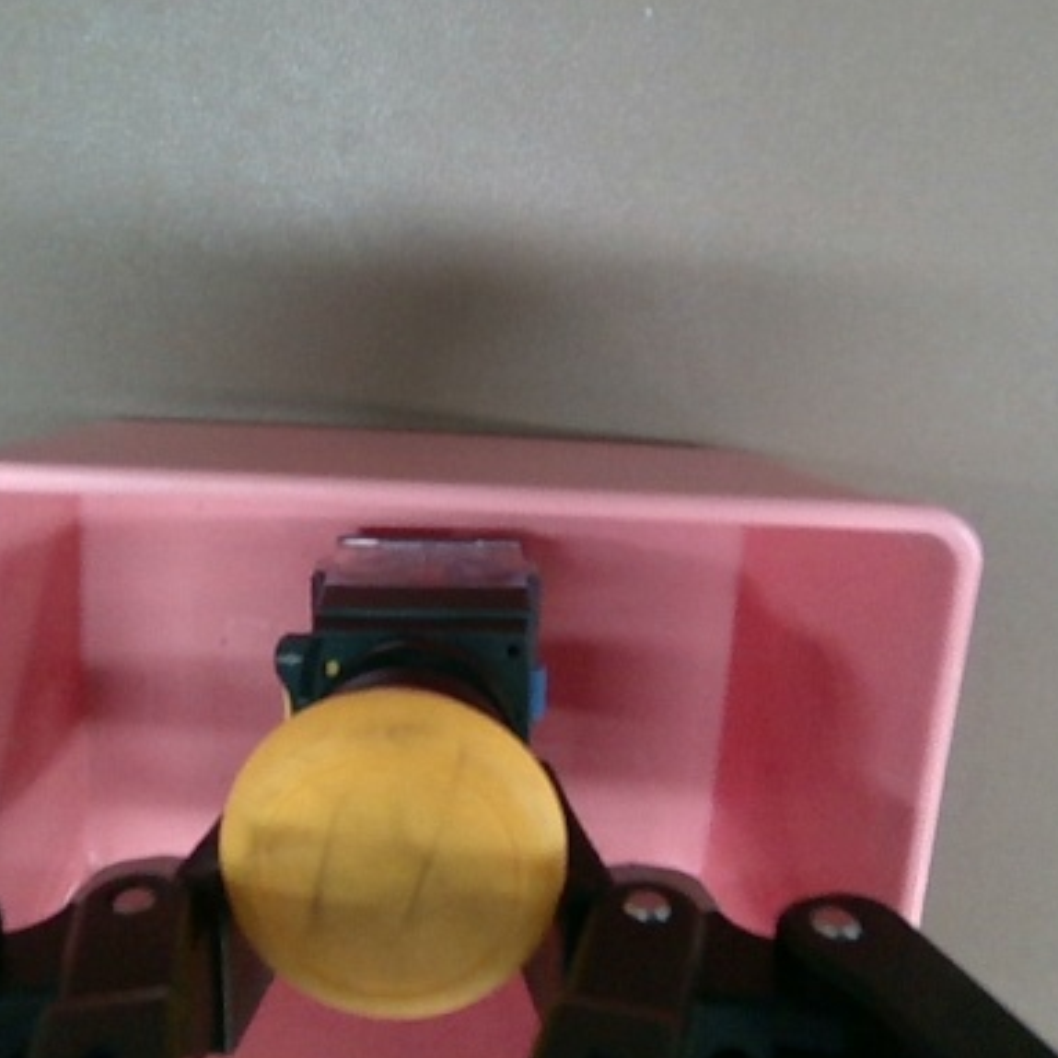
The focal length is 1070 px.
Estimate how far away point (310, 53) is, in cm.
18.9
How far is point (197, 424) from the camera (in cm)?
19.3
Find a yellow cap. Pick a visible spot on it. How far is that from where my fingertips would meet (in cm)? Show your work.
Where the fingertips would meet: at (414, 821), depth ≈ 16.4 cm
Yellow cap: at (396, 821), depth ≈ 12.0 cm
Ahead = object depth - fingertip depth = 12.0 - 16.4 = -4.4 cm
Right of the fingertips ≈ 0.1 cm
Down from the fingertips ≈ -1.6 cm
Distance = √(ahead² + right² + down²) = √((-4.4)² + 0.1² + (-1.6)²) = 4.7 cm
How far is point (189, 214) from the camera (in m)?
0.19
